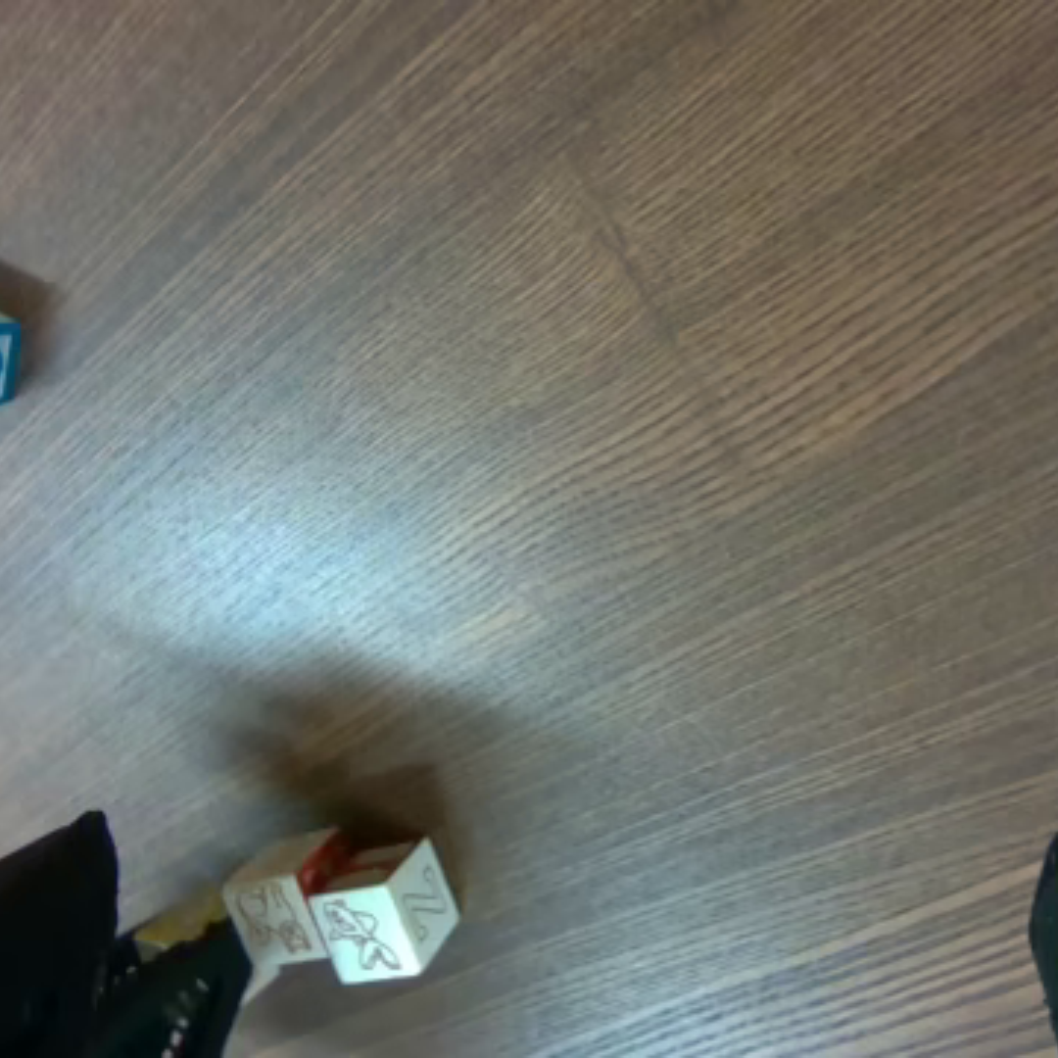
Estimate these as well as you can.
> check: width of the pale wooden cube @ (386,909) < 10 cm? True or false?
true
